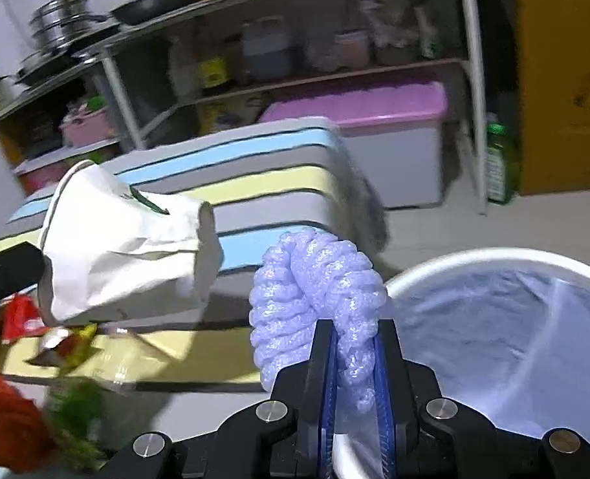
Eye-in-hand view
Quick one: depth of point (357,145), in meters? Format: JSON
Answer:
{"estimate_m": 1.038}
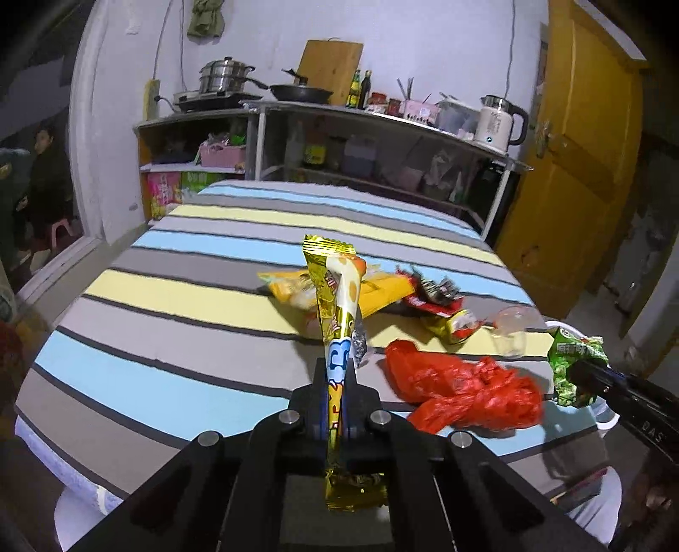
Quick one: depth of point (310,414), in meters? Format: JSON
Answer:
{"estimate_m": 0.080}
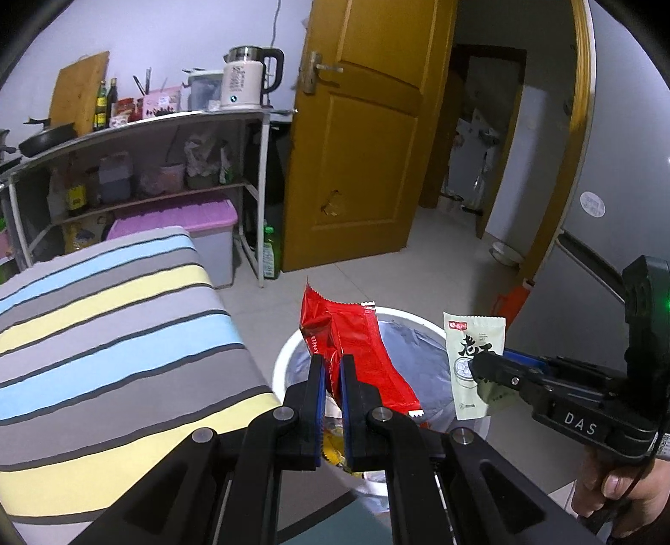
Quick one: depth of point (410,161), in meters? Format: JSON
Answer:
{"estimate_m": 1.279}
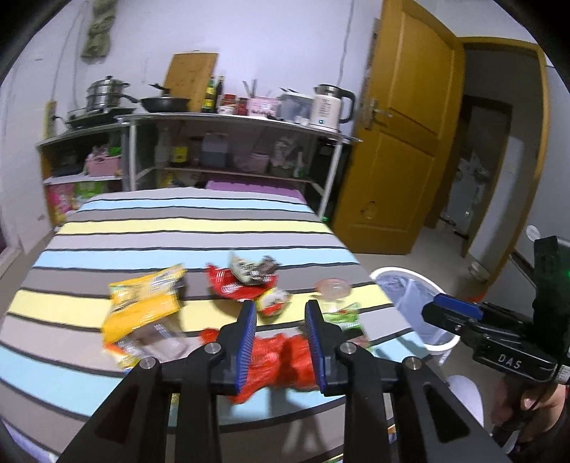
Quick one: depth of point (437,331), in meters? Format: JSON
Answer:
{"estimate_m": 0.381}
